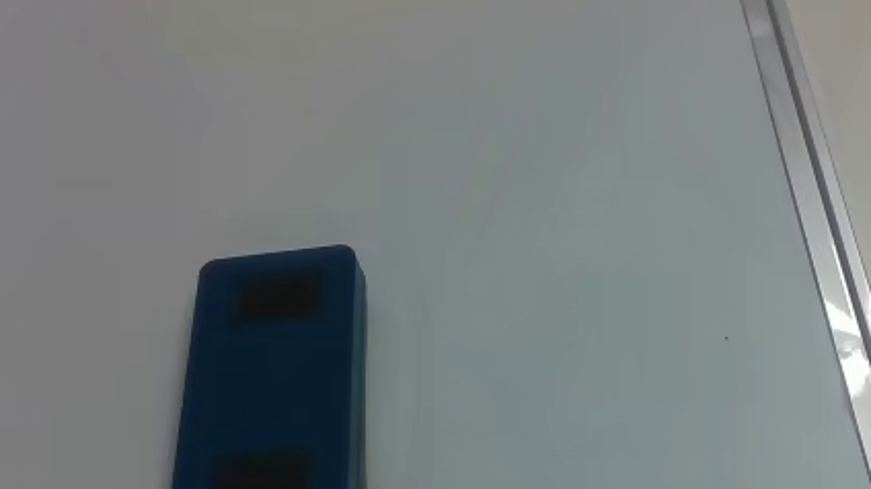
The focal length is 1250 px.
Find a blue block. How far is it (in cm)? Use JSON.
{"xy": [270, 446], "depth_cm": 39.0}
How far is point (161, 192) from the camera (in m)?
0.492
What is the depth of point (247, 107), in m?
0.519
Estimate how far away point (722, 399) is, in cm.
42.0
